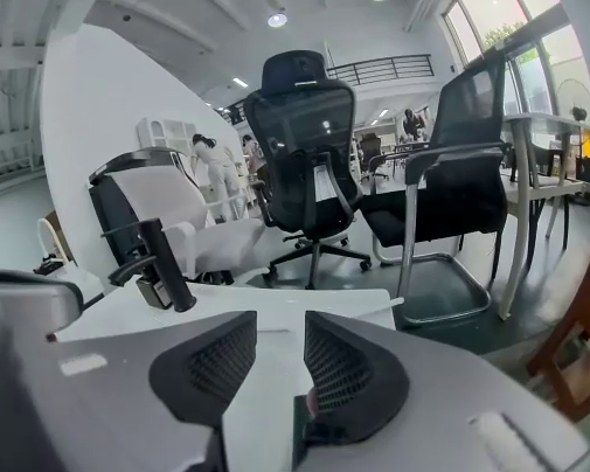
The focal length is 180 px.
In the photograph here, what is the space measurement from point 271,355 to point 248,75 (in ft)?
21.998

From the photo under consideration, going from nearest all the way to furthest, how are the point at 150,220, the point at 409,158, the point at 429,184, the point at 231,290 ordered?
the point at 150,220 < the point at 231,290 < the point at 409,158 < the point at 429,184

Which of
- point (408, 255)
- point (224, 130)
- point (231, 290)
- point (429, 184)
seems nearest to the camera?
point (231, 290)

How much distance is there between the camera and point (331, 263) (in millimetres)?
1167

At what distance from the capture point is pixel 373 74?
3.519 m

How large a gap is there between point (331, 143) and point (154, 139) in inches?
95.64

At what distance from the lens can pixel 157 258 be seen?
0.793ft

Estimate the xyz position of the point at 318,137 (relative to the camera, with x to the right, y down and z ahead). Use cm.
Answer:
(11.0, -43.4, 70.7)

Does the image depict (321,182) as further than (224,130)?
No

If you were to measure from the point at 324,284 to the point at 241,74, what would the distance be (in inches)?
256.39

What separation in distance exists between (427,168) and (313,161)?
462mm

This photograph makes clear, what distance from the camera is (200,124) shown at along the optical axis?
275.9 cm

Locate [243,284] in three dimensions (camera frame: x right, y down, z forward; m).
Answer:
(-0.321, 0.310, 1.063)

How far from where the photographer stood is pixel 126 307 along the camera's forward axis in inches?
11.43

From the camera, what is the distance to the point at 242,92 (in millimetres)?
4598

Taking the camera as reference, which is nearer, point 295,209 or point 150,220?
point 150,220

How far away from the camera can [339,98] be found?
0.622 metres

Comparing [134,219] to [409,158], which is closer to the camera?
[409,158]

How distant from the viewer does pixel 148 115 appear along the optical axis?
1728 millimetres

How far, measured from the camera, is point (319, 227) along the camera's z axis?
0.803 meters

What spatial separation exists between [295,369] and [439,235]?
531mm

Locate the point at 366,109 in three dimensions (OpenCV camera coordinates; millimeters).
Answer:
(2086, -3522, 4104)

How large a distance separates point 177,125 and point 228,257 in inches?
112.43
